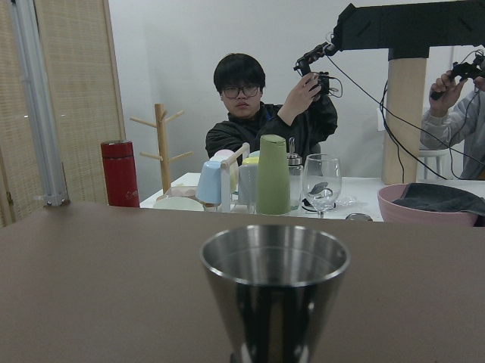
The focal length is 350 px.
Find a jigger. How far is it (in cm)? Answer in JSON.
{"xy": [276, 313], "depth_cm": 15.9}
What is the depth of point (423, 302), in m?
0.376
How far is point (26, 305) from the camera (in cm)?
38.7
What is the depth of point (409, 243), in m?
0.513
